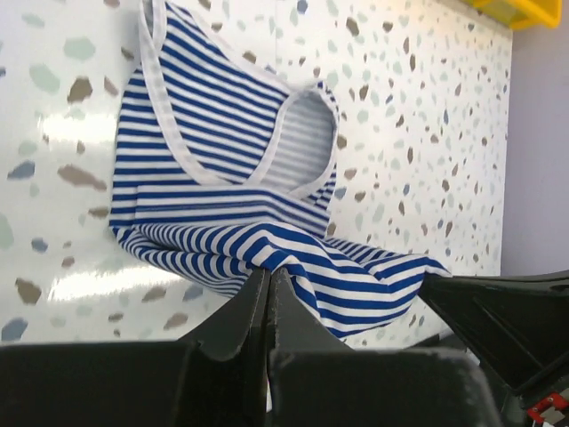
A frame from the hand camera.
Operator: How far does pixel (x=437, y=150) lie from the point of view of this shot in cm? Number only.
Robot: 49.7
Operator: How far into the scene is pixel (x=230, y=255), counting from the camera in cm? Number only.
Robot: 16.8
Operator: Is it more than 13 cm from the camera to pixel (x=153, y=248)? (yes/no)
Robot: Yes
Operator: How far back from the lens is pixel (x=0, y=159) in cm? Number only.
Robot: 21.3
